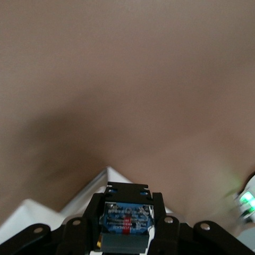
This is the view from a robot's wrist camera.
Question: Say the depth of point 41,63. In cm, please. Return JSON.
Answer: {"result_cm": 42.9}

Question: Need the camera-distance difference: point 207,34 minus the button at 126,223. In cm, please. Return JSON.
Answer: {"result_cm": 30.9}

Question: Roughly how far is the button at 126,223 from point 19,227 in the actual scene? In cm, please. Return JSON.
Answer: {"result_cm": 24.4}

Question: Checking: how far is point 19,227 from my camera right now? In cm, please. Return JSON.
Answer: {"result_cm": 29.8}

